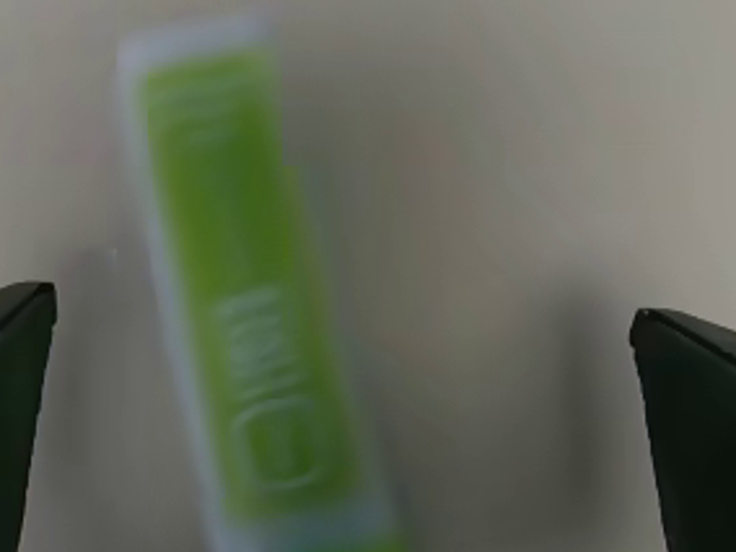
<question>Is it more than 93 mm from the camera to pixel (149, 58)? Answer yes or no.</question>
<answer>Yes</answer>
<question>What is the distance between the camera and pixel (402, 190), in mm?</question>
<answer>152 mm</answer>
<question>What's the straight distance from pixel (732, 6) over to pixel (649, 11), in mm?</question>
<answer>12 mm</answer>
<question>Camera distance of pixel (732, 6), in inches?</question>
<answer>6.2 in</answer>
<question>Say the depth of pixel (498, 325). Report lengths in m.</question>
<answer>0.150 m</answer>
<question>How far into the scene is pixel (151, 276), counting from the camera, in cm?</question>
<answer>14.7 cm</answer>
